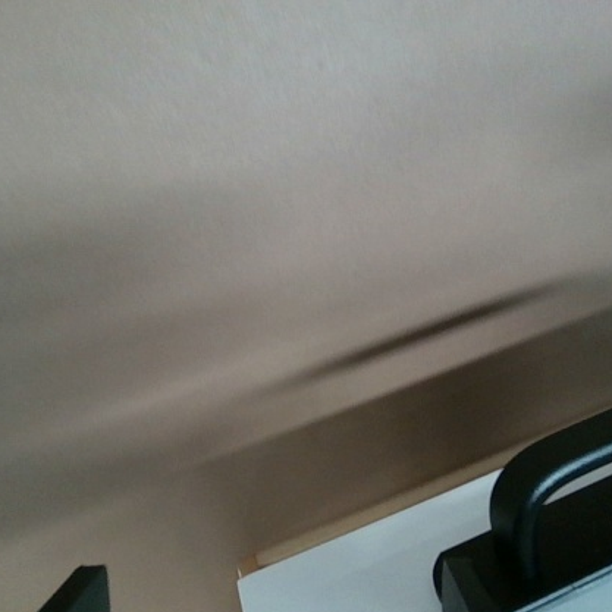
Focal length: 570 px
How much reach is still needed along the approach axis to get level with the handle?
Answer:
~0.4 in
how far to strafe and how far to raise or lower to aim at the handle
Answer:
right 3.5 in / up 1.3 in
